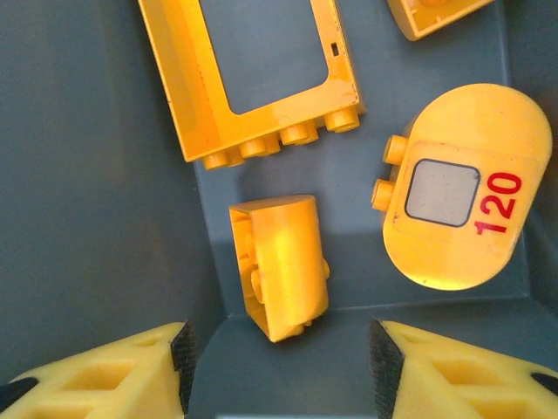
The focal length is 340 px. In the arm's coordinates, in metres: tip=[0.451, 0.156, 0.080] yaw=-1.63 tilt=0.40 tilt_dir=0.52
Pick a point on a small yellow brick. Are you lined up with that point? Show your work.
Small yellow brick: pixel (279, 266)
Where the gripper would land: (298, 300)
Offset right in the image ≈ -0.006 m
Offset up in the image ≈ 0.013 m
Image right, in the arm's axes = (cos(yaw), sin(yaw)) = (cos(-1.63), sin(-1.63)) = (-0.059, -0.998)
Image up, in the arm's axes = (-sin(yaw), cos(yaw)) = (0.998, -0.059)
Move = offset right · image right + offset up · image up = -0.006 · (-0.059, -0.998) + 0.013 · (0.998, -0.059) = (0.013, 0.005) m
Target = tip + move = (0.451, 0.156) + (0.013, 0.005) = (0.464, 0.161) m
Distance to move = √(0.013² + 0.005²) = 0.014 m
Lined up (within 0.02 m)? 0.014 < 0.02, so yes
